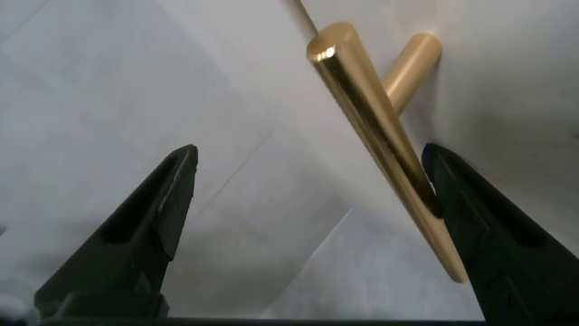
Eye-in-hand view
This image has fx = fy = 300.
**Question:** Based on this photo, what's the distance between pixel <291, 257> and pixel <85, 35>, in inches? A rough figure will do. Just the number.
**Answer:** 25

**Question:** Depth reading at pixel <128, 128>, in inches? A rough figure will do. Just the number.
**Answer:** 17

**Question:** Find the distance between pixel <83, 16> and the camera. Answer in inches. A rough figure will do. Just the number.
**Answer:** 14

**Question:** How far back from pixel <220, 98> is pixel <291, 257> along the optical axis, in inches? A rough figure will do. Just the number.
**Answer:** 13

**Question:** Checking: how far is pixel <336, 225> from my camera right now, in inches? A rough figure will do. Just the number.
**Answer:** 33

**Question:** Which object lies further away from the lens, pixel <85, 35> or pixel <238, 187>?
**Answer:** pixel <238, 187>

